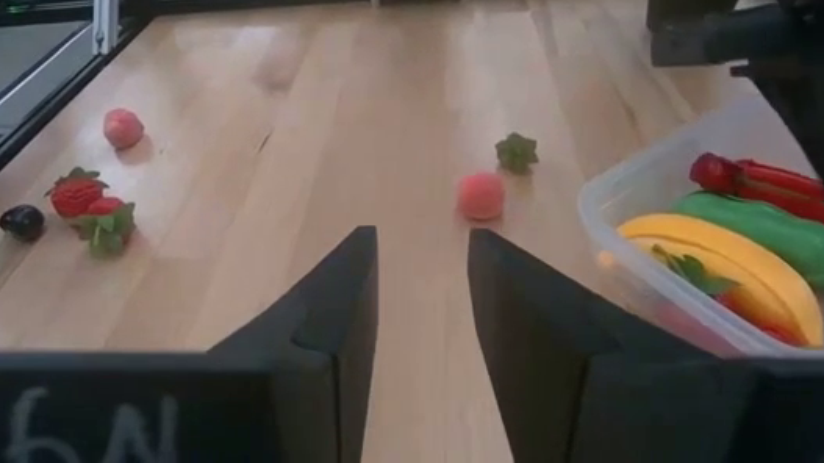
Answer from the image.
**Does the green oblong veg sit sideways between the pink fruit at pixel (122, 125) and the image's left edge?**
no

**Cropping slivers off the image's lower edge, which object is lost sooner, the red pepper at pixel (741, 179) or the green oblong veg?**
the green oblong veg

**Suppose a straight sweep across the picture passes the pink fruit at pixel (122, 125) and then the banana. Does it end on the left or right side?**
right

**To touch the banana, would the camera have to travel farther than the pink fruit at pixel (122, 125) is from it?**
no

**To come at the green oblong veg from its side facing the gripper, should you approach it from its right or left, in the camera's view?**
left

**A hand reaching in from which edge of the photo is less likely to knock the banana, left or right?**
left

